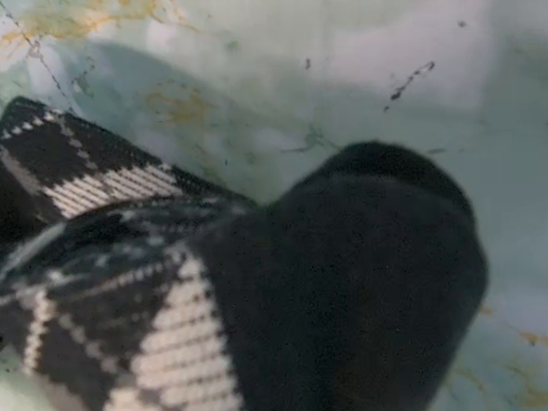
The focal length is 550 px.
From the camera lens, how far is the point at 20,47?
17.5cm

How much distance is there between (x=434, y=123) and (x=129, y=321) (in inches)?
3.72

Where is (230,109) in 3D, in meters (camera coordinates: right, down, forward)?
(-0.013, -0.025, 0.152)

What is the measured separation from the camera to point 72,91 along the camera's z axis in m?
0.17

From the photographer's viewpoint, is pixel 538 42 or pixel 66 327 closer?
pixel 66 327

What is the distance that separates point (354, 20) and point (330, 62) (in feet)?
0.04

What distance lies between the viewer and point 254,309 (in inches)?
2.55

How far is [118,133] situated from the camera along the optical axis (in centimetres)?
16.4

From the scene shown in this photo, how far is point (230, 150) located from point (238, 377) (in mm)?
94

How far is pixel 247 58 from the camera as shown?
15.0 cm

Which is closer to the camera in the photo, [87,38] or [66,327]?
[66,327]

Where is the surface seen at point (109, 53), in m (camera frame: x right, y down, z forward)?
(-0.051, -0.045, 0.164)

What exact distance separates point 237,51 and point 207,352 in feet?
0.34

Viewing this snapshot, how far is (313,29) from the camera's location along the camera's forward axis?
0.472ft

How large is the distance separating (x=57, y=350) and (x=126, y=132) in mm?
99

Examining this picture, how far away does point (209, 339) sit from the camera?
0.06 meters

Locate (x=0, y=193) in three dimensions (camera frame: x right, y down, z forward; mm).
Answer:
(-77, -3, 144)

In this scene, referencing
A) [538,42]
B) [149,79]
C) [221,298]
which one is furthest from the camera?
[149,79]

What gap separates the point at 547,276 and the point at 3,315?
0.11 metres

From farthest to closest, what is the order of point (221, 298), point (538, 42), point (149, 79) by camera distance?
point (149, 79) → point (538, 42) → point (221, 298)

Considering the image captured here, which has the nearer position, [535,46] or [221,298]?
[221,298]

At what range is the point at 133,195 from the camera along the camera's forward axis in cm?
12.9

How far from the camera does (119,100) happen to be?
0.535 ft
